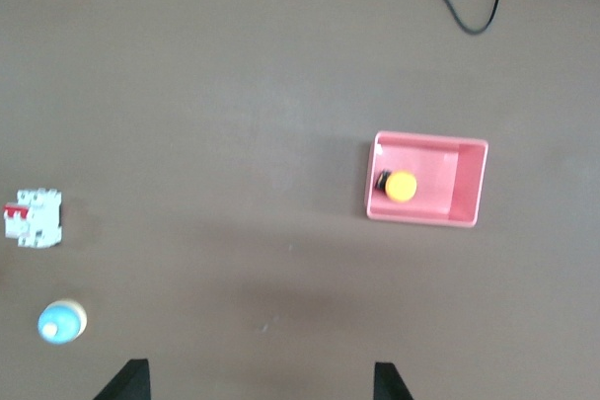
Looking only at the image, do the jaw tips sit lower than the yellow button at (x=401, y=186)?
yes

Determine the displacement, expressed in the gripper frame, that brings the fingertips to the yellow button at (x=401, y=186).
15.2 cm right, 8.1 cm up, 32.5 cm forward

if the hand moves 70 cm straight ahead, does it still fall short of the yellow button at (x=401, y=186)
no

